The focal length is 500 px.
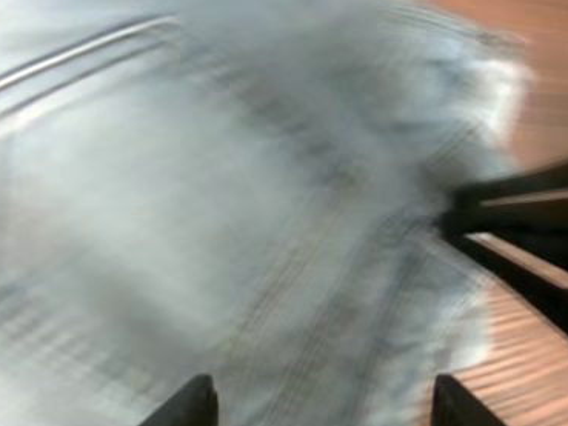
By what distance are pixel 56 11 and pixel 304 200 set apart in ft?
0.426

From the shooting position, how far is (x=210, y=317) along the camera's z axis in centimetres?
24.0

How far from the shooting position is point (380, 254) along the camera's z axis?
0.889 ft

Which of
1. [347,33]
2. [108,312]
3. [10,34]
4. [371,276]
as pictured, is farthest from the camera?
[371,276]

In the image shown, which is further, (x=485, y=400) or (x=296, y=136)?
(x=485, y=400)

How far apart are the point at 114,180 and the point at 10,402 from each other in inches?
3.97

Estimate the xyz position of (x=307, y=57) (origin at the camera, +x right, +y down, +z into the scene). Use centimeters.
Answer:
(1.1, -7.4, 23.8)

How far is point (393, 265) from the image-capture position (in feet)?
0.903

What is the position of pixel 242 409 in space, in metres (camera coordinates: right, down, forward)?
(-0.021, 0.100, 0.253)

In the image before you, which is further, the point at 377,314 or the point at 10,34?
the point at 377,314

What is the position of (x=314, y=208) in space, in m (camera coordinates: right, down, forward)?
(0.016, -0.002, 0.252)

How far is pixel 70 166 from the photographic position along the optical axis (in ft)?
0.684

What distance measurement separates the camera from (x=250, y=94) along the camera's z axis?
0.758 ft

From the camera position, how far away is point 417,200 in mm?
275

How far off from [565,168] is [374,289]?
120mm

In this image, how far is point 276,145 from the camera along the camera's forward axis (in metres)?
0.239

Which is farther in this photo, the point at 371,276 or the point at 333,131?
the point at 371,276

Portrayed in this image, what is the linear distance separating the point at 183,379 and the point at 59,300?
67 millimetres

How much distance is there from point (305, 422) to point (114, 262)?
13.4cm

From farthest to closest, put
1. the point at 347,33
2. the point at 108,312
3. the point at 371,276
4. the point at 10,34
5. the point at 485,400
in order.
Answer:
1. the point at 485,400
2. the point at 371,276
3. the point at 347,33
4. the point at 108,312
5. the point at 10,34

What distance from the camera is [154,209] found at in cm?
22.3

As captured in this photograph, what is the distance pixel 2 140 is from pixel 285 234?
0.124 m

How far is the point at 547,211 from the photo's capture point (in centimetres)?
17.0
